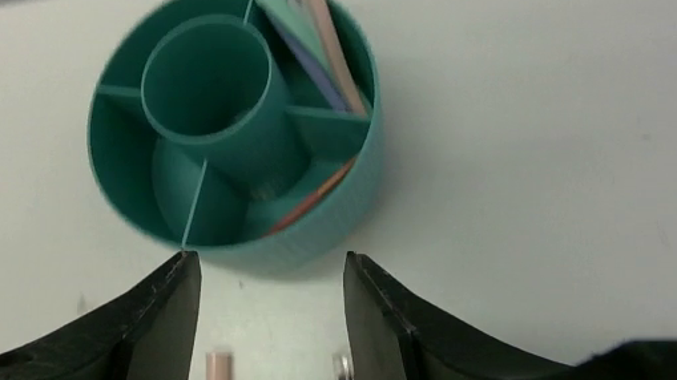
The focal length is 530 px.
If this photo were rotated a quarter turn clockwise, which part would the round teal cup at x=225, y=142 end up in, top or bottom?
top
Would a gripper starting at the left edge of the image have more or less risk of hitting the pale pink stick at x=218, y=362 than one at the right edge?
more
